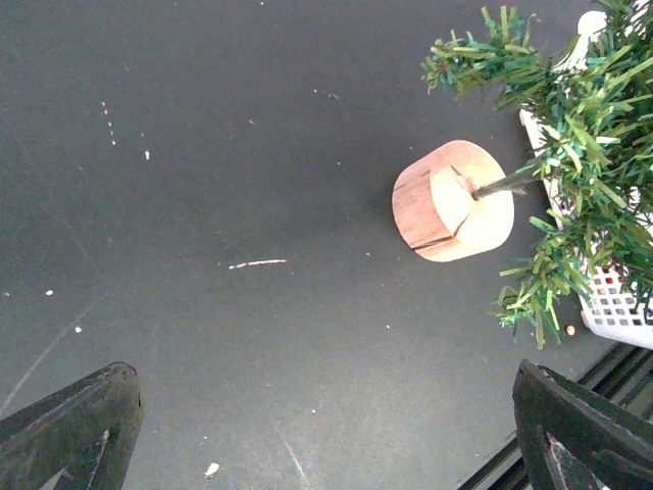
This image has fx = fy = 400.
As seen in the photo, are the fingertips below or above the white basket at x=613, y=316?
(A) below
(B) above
A

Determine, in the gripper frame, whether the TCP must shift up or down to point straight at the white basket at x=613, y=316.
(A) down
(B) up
A

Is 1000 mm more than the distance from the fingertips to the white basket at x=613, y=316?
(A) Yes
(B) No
A

